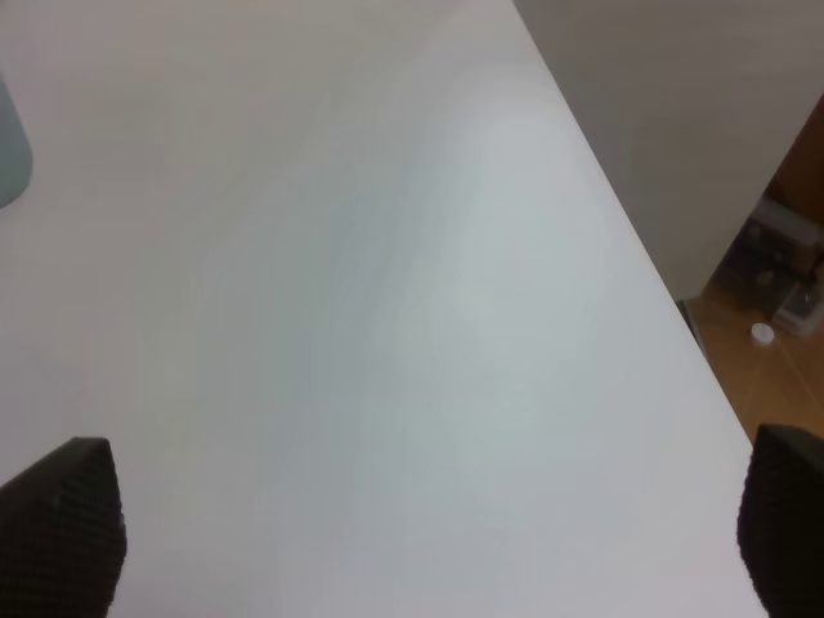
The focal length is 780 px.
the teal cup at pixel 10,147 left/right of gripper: Left.
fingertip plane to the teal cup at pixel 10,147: 35.2 centimeters.
